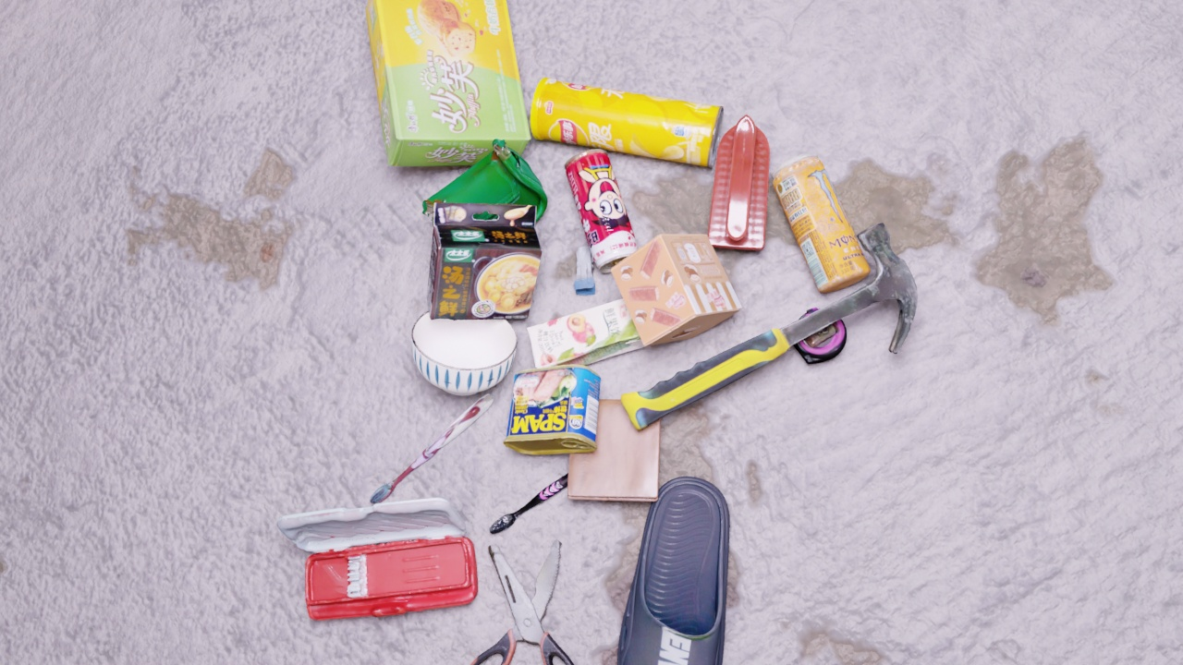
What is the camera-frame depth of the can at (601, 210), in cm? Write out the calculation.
Edges: (584, 151), (617, 262)
Physical span parallel to the image plane ≈ 13.2 cm
Span in the image = √((617 - 584)² + (262 - 151)²) = 116 px
Focal length ≈ 850 px
Depth = focal length × physical span / span in the image = 850 × 13.2 / 116 = 96.7 cm
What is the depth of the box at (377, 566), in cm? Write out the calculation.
Edges: (305, 569), (475, 548)
Physical span parallel to the image plane ≈ 19.0 cm
Span in the image = √((475 - 305)² + (569 - 548)²) = 171 px
Depth = focal length × physical span / span in the image = 850 × 19.0 / 171 = 94.4 cm
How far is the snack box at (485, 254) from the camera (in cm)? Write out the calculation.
Edges: (485, 203), (485, 319)
Physical span parallel to the image plane ≈ 12.7 cm
Span in the image = 319 - 203 = 116 px
Depth = focal length × physical span / span in the image = 850 × 12.7 / 116 = 93.1 cm
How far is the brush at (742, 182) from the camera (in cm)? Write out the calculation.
Edges: (747, 115), (734, 250)
Physical span parallel to the image plane ≈ 15.0 cm
Span in the image = √((747 - 734)² + (250 - 115)²) = 136 px
Depth = focal length × physical span / span in the image = 850 × 15.0 / 136 = 93.8 cm
